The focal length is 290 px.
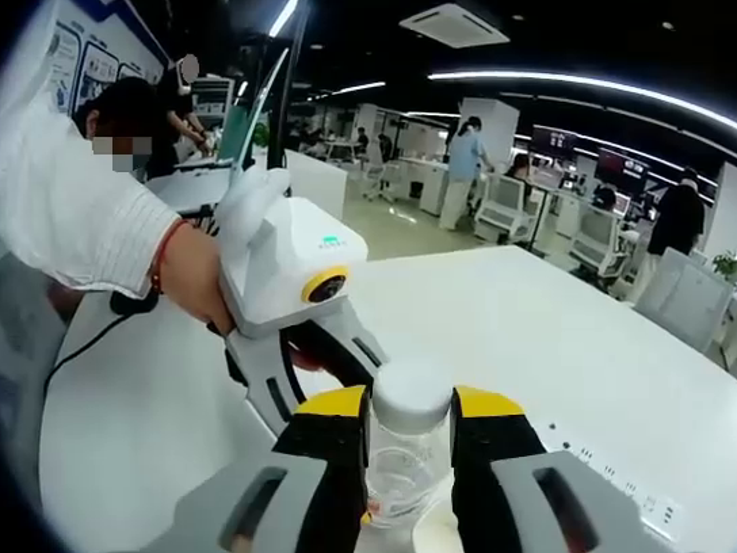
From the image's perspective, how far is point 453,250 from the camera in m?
2.934

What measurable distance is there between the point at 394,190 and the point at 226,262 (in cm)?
478.3

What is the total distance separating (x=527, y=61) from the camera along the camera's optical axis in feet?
8.789

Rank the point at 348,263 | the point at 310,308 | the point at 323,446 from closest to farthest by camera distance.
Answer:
the point at 323,446
the point at 348,263
the point at 310,308

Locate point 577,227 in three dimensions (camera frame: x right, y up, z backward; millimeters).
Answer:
(1866, 426, -2043)

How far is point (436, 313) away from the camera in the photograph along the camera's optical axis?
46.9 cm

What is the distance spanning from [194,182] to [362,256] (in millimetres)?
551

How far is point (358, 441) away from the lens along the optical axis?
0.074 m

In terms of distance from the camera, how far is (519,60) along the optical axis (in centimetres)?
275.9

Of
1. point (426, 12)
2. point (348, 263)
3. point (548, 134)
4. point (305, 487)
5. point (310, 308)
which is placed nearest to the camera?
point (305, 487)

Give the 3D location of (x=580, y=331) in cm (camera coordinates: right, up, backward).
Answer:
(40.8, -11.6, -44.0)

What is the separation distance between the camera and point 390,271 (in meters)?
0.589

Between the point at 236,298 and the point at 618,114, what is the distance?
5862 mm

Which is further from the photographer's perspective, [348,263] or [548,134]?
[548,134]

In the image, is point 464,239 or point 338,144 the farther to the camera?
point 338,144

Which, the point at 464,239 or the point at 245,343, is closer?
the point at 245,343

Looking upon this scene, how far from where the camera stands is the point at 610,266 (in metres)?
1.818

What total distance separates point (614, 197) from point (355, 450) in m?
2.644

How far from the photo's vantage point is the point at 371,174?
4623 millimetres

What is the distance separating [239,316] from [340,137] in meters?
5.448

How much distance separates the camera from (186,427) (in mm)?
217

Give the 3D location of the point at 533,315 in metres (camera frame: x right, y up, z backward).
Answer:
(0.315, -0.080, -0.485)

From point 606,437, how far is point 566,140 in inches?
130.29
